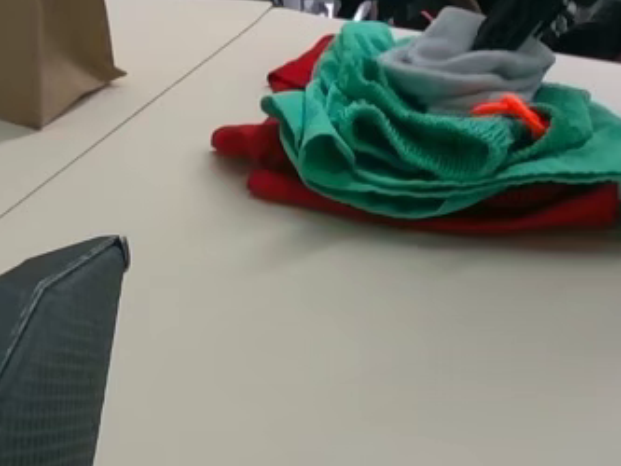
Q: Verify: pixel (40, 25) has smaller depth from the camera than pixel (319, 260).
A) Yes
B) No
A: B) No
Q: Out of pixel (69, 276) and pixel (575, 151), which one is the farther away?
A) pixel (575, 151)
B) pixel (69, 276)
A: A) pixel (575, 151)
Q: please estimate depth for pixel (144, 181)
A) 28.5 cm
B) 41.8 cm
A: B) 41.8 cm
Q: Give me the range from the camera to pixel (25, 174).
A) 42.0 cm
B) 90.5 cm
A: A) 42.0 cm
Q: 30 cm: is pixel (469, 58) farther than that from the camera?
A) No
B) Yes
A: B) Yes
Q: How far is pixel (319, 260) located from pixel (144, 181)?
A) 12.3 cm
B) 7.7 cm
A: A) 12.3 cm
